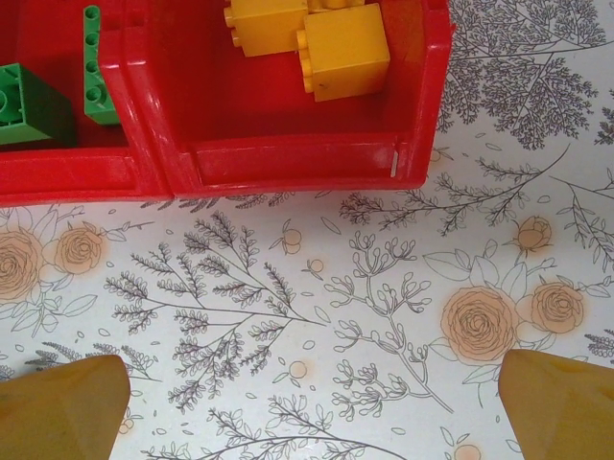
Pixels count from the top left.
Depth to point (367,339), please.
195 millimeters

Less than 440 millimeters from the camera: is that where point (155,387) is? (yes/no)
Yes

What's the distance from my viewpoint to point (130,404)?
196 millimeters

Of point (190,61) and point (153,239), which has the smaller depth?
Point (190,61)

